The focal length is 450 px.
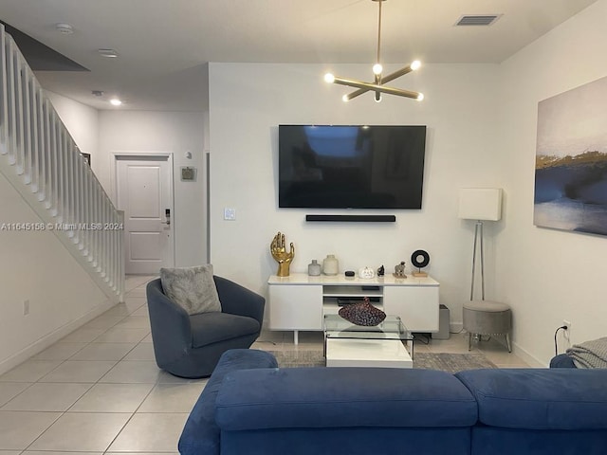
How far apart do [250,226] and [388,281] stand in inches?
59.2

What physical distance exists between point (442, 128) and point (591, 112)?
1624 millimetres

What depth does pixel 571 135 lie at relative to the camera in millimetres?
3283

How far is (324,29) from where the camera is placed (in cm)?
363

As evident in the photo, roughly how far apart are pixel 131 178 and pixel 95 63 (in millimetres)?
3176

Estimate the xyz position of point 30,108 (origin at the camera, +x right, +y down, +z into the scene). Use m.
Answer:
(-2.34, -1.02, 3.86)

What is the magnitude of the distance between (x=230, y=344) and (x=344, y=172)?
2032mm

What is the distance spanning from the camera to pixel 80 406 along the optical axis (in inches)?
120

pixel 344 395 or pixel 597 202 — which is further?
pixel 597 202

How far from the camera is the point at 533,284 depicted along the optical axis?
3.84 metres

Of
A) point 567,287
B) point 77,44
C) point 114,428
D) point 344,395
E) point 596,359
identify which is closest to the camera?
point 344,395

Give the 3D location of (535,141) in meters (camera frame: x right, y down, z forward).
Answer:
(1.97, -0.73, 3.83)

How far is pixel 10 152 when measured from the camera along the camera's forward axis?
3475mm

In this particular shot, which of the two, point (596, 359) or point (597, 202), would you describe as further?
point (597, 202)

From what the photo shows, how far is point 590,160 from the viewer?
3.08 m

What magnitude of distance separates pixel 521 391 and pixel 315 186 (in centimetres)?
324

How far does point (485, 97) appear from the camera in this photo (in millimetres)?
4562

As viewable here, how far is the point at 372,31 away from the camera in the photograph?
3.65 m

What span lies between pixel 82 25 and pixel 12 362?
2.77m

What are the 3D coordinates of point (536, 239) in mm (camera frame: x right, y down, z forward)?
(1956, 100, 3785)

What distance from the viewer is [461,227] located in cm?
466

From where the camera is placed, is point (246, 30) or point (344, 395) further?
point (246, 30)

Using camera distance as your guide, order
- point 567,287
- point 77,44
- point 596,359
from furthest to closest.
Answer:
point 77,44 → point 567,287 → point 596,359
